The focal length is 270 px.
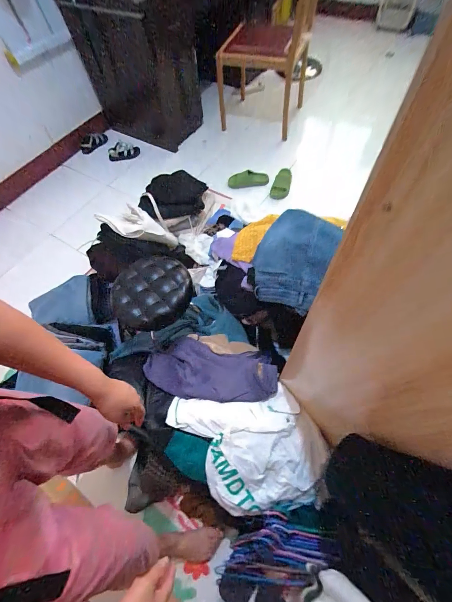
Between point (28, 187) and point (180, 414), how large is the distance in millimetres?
1844

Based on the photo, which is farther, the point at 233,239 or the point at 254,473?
the point at 233,239

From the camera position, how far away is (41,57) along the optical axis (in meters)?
1.430

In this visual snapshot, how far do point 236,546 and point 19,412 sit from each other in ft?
2.592

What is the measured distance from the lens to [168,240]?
133.2 cm

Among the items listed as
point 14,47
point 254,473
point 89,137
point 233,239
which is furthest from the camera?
point 89,137

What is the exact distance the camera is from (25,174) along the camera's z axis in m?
1.723

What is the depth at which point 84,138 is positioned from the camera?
6.155 feet

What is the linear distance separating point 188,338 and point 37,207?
4.874ft

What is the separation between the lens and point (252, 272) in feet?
3.364

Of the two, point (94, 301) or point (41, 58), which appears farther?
point (41, 58)

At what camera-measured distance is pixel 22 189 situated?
173.9cm

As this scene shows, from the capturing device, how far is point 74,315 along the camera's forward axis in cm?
119.7

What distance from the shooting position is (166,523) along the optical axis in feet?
2.930

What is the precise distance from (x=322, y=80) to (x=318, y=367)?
2486 millimetres

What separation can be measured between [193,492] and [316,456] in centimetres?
47.9

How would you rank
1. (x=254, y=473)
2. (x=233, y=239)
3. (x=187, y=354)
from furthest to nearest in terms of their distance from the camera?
(x=233, y=239) > (x=187, y=354) > (x=254, y=473)

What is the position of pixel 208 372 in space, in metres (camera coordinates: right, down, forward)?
(-0.060, 0.240, 0.901)

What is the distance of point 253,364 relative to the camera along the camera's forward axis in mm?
901

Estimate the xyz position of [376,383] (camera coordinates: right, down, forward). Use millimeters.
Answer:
(409, 224, 721)

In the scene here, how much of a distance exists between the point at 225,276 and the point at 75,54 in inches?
65.04

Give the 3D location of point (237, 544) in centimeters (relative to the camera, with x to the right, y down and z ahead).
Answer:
(3.5, 76.4, 83.5)

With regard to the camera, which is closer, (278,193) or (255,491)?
(255,491)
